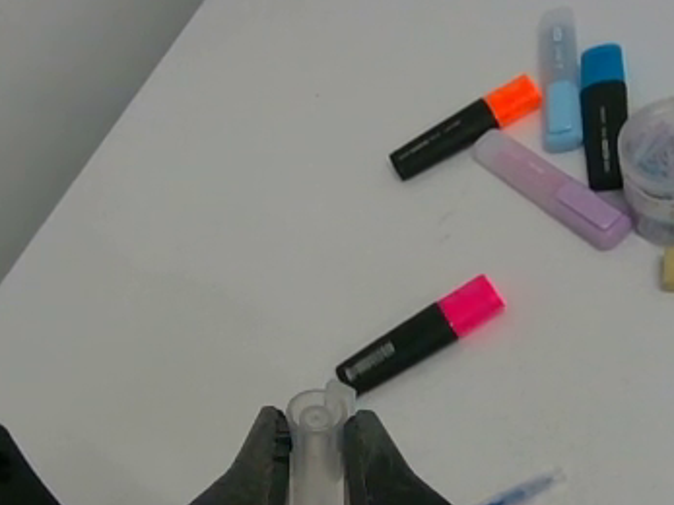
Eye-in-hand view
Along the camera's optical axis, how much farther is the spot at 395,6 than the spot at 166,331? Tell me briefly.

94 millimeters more distance.

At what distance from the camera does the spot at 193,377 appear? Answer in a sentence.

The camera is 504 millimeters from the spot at 193,377.

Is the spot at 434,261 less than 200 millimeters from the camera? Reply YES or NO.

NO.

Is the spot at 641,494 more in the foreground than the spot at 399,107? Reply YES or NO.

YES.

